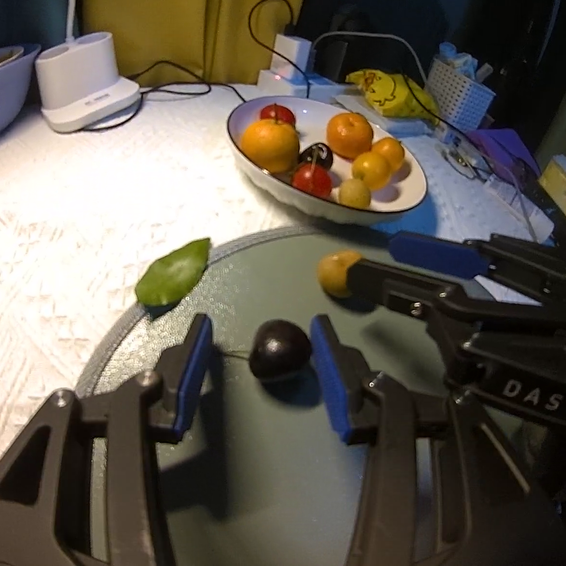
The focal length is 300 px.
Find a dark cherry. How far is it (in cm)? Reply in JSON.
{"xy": [279, 356], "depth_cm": 11.1}
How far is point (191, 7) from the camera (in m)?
0.25
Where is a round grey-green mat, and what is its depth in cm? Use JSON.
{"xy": [261, 469], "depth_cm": 9.8}
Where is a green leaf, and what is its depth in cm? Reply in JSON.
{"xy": [174, 277], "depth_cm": 14.9}
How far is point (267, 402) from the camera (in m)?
0.12
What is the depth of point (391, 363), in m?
0.14
